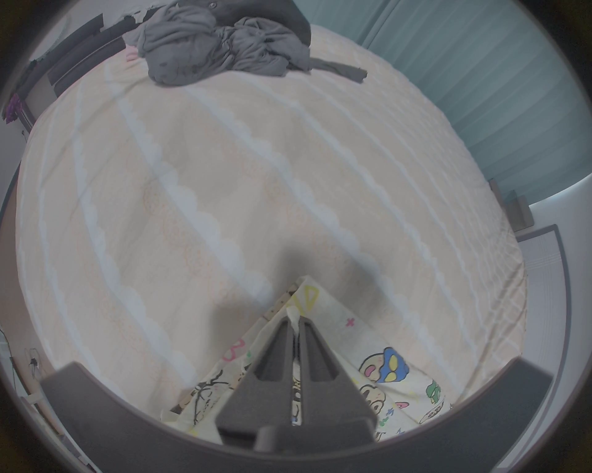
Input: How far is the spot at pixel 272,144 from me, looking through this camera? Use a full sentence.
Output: The image puts the spot at pixel 272,144 at a depth of 134 millimeters.
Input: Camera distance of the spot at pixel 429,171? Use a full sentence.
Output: By my estimate, the spot at pixel 429,171 is 223 millimeters from the camera.
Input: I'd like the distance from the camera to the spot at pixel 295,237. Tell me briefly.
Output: The spot at pixel 295,237 sits 119 millimeters from the camera.
